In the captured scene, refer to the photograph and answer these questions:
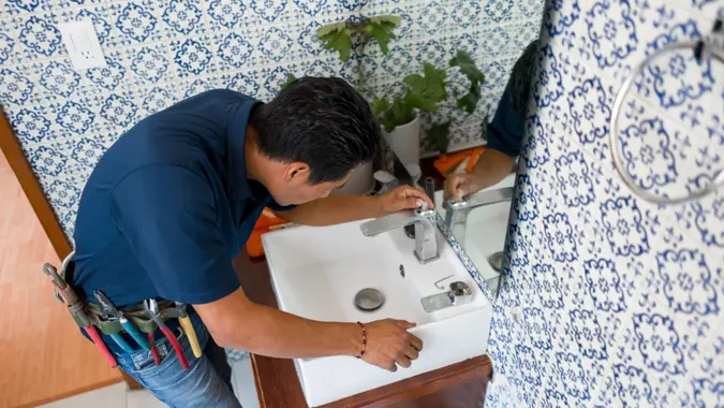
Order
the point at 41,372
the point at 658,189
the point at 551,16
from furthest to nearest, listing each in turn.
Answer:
the point at 41,372 → the point at 551,16 → the point at 658,189

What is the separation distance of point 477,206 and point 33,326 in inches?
85.3

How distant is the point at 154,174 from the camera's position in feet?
2.53

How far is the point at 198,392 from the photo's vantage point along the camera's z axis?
4.09 ft

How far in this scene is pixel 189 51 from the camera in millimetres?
1387

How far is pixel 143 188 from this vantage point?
2.51 feet

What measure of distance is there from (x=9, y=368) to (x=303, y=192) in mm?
1928

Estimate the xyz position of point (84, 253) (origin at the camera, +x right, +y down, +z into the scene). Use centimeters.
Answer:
(-56, 10, 102)

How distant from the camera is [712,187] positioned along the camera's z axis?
49 centimetres

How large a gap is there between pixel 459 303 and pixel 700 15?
737 mm

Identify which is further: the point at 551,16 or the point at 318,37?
the point at 318,37

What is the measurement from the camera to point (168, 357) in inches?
46.3

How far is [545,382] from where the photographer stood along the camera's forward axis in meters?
0.94

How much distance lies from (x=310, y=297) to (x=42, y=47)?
0.94 metres

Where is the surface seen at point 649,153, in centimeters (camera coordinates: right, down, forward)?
(33, -6, 58)

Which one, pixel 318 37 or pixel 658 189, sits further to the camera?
pixel 318 37

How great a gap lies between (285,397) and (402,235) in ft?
1.59

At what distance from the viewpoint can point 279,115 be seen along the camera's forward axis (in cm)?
88

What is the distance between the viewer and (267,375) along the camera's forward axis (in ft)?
3.92

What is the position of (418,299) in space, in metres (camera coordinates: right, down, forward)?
(0.13, 0.22, 1.20)

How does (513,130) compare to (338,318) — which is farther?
(338,318)

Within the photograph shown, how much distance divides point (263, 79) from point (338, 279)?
0.63 metres

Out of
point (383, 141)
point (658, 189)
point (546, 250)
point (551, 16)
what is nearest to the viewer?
point (658, 189)
